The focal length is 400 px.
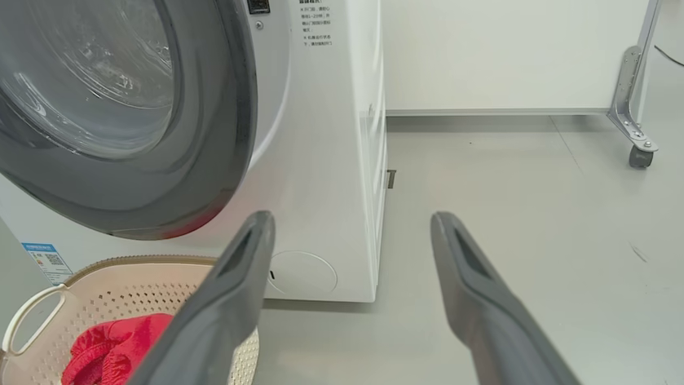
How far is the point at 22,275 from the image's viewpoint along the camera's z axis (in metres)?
0.746

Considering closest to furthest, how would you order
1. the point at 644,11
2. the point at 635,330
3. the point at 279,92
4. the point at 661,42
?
the point at 279,92 < the point at 635,330 < the point at 644,11 < the point at 661,42

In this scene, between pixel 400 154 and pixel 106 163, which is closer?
pixel 106 163

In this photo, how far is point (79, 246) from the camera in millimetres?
589

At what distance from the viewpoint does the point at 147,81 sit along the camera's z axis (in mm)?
463

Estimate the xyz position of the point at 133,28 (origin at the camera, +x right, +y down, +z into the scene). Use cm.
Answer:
(-22.4, -17.6, 43.0)

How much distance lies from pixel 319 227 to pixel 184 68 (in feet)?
0.814

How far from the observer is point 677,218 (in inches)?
29.23

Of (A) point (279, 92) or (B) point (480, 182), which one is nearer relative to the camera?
(A) point (279, 92)

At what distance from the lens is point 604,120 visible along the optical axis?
1.082 m

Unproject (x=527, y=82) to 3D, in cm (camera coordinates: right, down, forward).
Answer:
(43.2, -25.8, 95.9)

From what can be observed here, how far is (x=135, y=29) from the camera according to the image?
430 millimetres

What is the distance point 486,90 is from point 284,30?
71.5 centimetres

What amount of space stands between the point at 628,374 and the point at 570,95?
0.677 metres

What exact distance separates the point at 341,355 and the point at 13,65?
55.0 cm

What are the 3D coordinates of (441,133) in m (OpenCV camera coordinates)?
(0.263, -0.161, 1.096)

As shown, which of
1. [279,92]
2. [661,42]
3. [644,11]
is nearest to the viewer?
[279,92]

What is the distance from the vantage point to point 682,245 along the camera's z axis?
68.2 centimetres

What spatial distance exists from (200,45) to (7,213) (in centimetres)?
47.3

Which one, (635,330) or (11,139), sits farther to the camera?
(635,330)

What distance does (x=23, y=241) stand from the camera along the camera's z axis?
1.975 ft

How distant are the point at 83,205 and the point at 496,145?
89.5 centimetres

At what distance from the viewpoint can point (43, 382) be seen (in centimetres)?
44.5
